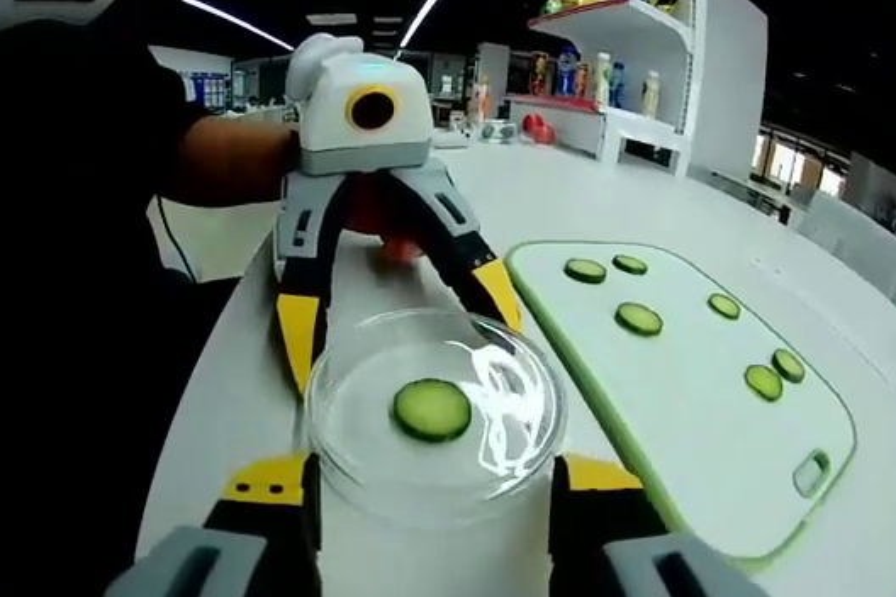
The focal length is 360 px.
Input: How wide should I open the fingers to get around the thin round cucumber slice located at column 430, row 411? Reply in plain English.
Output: The thin round cucumber slice located at column 430, row 411 is approximately 1.3 in in width.
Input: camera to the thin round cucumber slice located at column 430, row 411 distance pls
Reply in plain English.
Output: Relative to the camera, the thin round cucumber slice located at column 430, row 411 sits at a depth of 5.5 in.
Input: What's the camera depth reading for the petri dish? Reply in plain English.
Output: The petri dish lies at roughly 4.5 in from the camera.
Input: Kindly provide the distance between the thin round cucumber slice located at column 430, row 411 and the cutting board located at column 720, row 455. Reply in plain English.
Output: The cutting board located at column 720, row 455 lies at a distance from the thin round cucumber slice located at column 430, row 411 of about 5.4 in.
